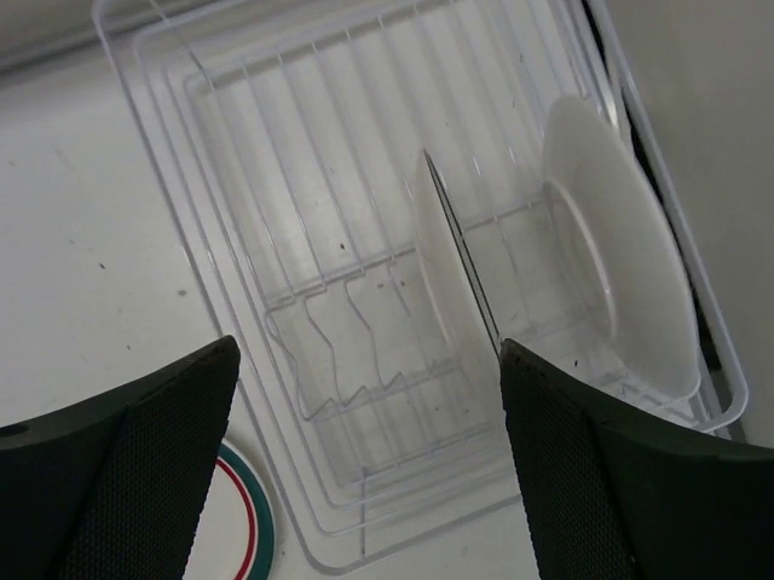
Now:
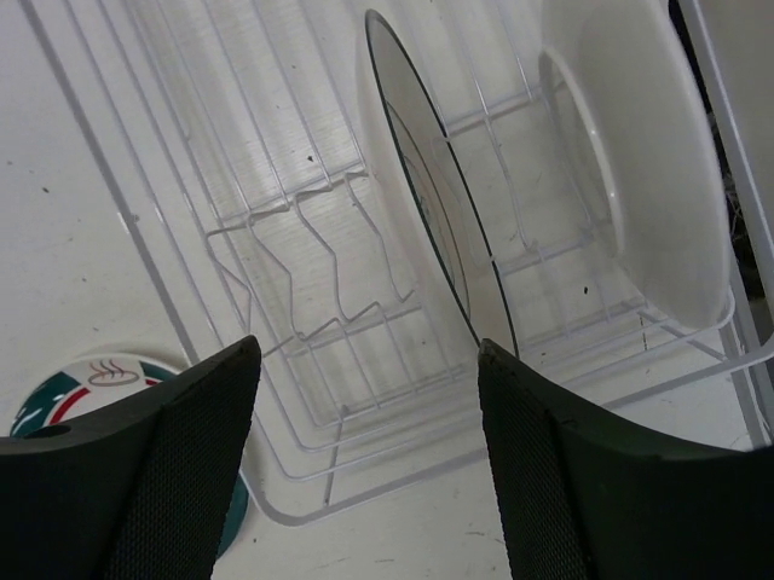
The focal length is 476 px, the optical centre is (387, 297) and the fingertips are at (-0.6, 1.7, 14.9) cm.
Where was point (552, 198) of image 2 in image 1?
[547, 286]
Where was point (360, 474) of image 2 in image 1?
[384, 530]
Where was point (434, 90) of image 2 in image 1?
[450, 195]
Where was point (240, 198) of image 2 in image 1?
[280, 279]
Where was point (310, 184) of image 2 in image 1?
[344, 268]
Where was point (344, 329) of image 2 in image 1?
[370, 396]
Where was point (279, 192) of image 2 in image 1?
[318, 275]
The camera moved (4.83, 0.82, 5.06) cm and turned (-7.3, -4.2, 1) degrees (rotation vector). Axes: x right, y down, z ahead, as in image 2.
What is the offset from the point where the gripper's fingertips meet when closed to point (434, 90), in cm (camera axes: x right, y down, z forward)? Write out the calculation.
Same point in image 1: (450, 195)
Lens distortion: small
Without the rotation = (450, 195) rotated by (7.3, 4.2, -1) degrees = (487, 126)
Shift in x = 487 - 434 = 53 px
Pixels from centre = 487 - 387 = 100 px
Depth = (focal length * move right - pixels from centre * move ahead) / shift = (476 * 4.83 - 100 * 5.06) / 53 = (2299.08 - 506) / 53 = 1793.08 / 53 = 33.8 cm
Right of the camera ~ 3.4 cm
Down from the camera ~ -14.9 cm
Offset = (right, down, depth) - fingertips = (3.4, -14.9, 33.8) - (-0.6, 1.7, 14.9) = (4.0, -16.6, 18.9) cm
Is that point where the fingertips would close? no
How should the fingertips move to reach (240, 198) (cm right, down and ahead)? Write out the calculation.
Same point in image 1: (280, 279)
Lens distortion: small
Without the rotation = (280, 279) rotated by (7.3, 4.2, -1) degrees = (314, 220)
Shift in x = 314 - 240 = 74 px
Pixels from centre = 314 - 387 = -73 px
Depth = (focal length * move right - pixels from centre * move ahead) / shift = (476 * 4.83 - (-73) * 5.06) / 74 = (2299.08 - (-369.38)) / 74 = 2668.46 / 74 = 36.1 cm
Right of the camera ~ -11.3 cm
Down from the camera ~ -7.5 cm
Offset = (right, down, depth) - fingertips = (-11.3, -7.5, 36.1) - (-0.6, 1.7, 14.9) = (-10.7, -9.2, 21.2) cm
Is that point where the fingertips would close? no
